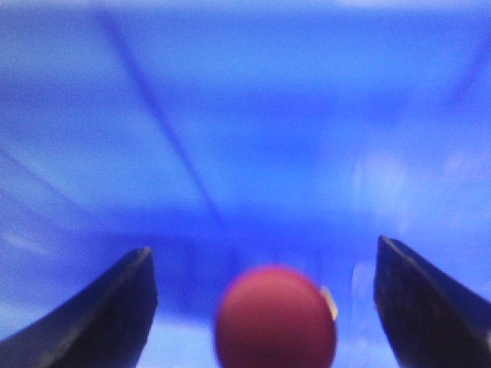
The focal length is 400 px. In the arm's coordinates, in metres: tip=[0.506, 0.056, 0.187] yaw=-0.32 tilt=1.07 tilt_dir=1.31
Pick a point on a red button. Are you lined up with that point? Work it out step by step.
Red button: pixel (275, 318)
Spot straight below the gripper: (270, 295)
Error right in the image ≈ 0.002 m
Error up in the image ≈ -0.008 m
Image right, in the arm's axes = (cos(yaw), sin(yaw)) = (cos(-0.32), sin(-0.32)) = (0.949, -0.315)
Image up, in the arm's axes = (-sin(yaw), cos(yaw)) = (0.315, 0.949)
Move = error right × image right + error up × image up = 0.002 × (0.949, -0.315) + (-0.008) × (0.315, 0.949) = (-0.001, -0.008) m
New position = tip + move = (0.506, 0.056) + (-0.001, -0.008) = (0.505, 0.048) m
Length of the move = √((-0.001)² + (-0.008)²) = 0.008 m
Lined up (within 0.02 m)? 0.008 < 0.02, so yes
